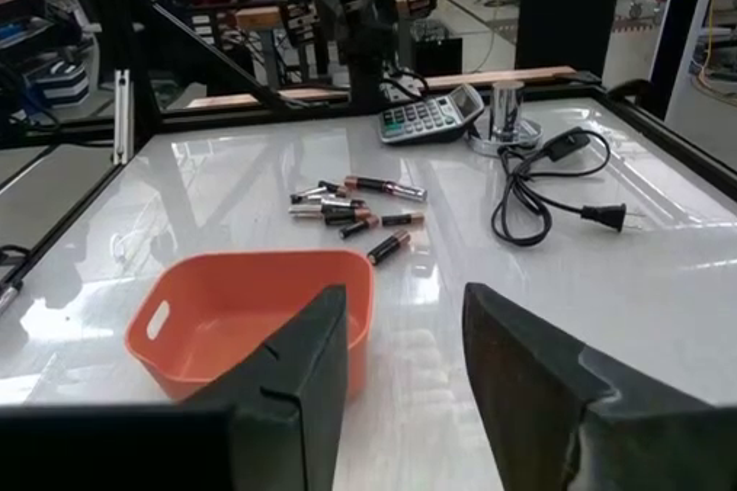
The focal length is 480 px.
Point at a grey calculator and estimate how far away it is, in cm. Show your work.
Location: (435, 119)
Edge pixels: (381, 138), (483, 104)
Span in pixels = √((483 - 381)² + (138 - 104)²) = 108 px
Real span ≈ 14.1 cm
Distance = focal length × real span / span in pixels = 480 × 14.1 / 108 = 62.7 cm
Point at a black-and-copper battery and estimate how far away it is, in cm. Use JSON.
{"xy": [371, 221], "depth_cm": 47.1}
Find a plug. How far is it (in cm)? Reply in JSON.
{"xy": [609, 215], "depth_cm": 43.1}
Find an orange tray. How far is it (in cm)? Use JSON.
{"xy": [226, 297], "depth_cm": 36.9}
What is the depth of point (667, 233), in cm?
42.8
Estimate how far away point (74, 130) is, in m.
0.765
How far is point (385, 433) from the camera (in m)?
0.286
